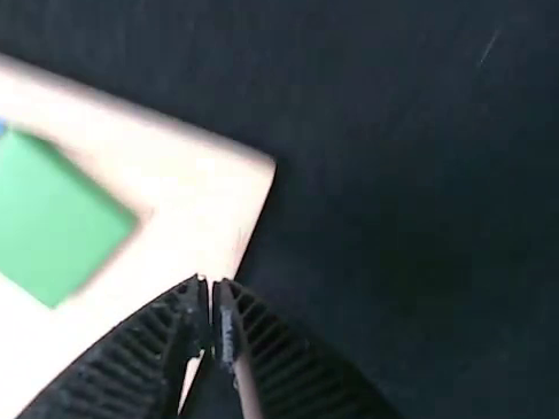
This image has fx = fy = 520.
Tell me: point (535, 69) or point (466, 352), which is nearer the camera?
Point (535, 69)
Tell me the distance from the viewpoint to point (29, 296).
144 mm
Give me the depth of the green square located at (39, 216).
129 mm
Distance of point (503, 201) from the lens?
138 mm
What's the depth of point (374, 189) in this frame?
136 mm
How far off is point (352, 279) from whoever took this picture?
146 mm
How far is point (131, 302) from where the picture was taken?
146 mm
